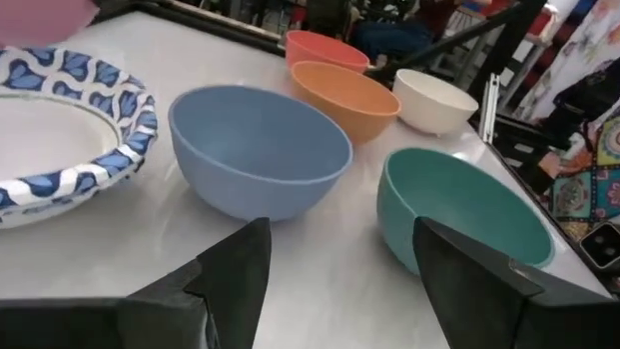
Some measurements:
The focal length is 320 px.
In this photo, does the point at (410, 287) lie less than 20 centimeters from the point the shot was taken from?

nope

